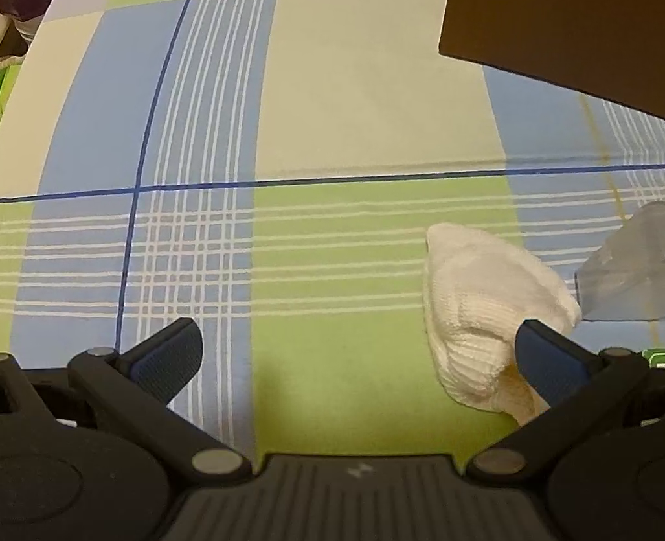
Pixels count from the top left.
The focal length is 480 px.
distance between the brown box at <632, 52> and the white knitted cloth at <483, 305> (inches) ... 8.0
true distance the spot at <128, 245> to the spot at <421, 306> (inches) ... 6.5
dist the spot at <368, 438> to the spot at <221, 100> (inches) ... 8.6
